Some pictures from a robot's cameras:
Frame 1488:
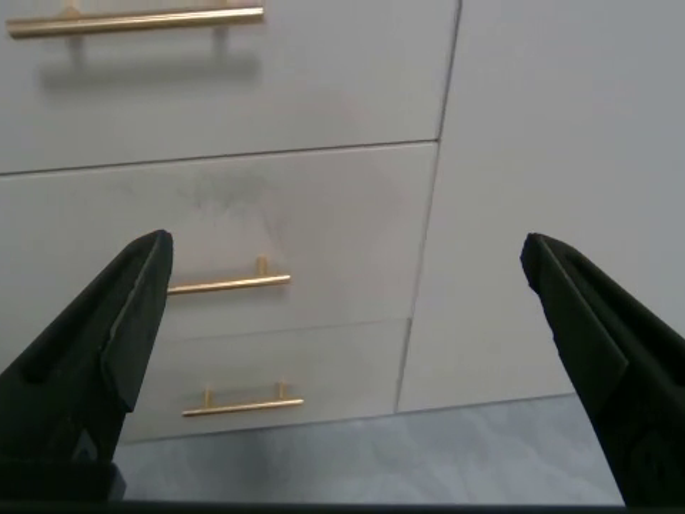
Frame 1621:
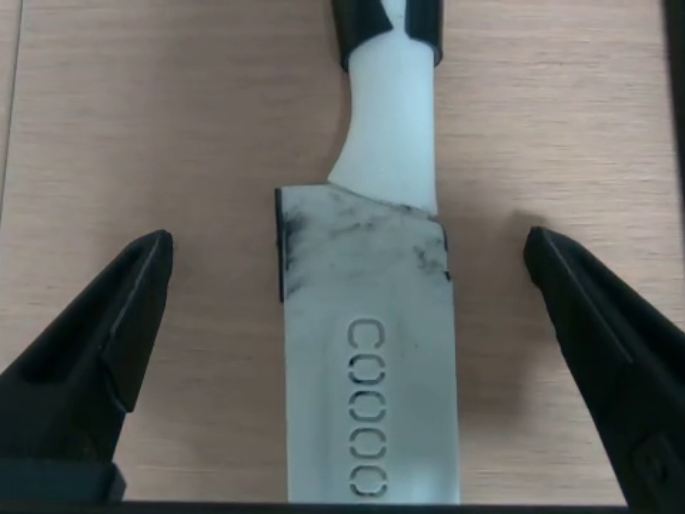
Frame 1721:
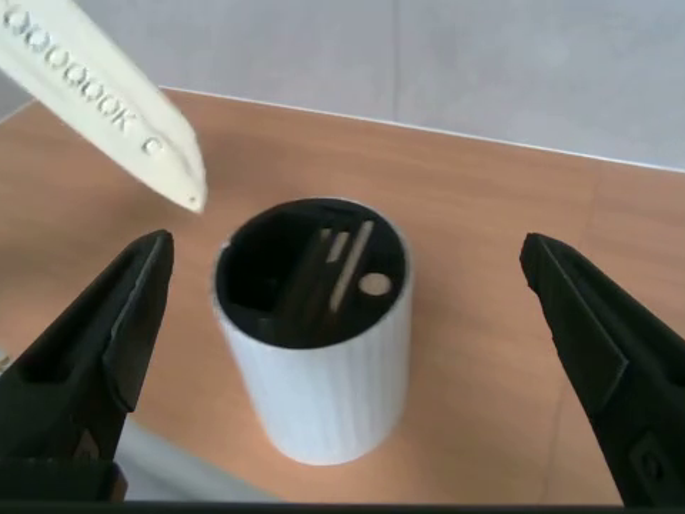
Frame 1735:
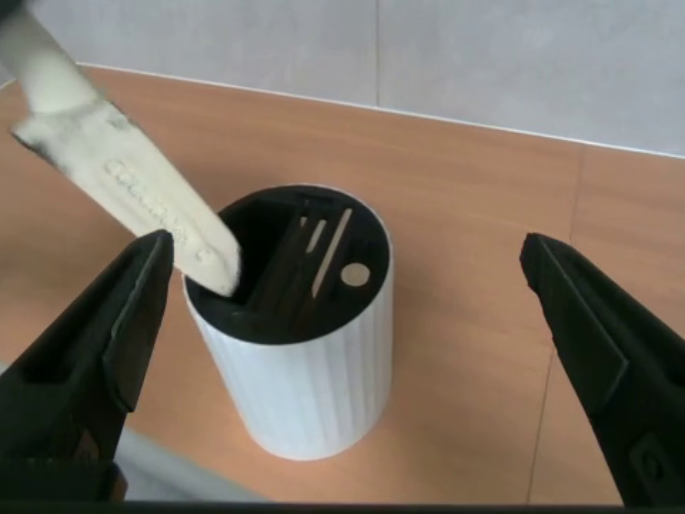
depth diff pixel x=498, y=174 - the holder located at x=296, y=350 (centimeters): 38
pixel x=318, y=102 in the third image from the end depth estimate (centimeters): 15
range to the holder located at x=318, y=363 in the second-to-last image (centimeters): 31
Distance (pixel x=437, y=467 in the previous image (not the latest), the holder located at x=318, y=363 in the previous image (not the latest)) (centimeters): 20
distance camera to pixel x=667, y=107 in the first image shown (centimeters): 37
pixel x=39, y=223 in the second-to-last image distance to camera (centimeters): 74
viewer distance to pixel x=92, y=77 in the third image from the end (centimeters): 15
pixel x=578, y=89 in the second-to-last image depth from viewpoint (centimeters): 62
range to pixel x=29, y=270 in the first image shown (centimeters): 39
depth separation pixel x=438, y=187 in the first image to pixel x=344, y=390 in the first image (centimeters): 22
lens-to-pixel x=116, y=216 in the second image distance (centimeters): 14
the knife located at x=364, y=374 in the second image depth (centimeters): 12
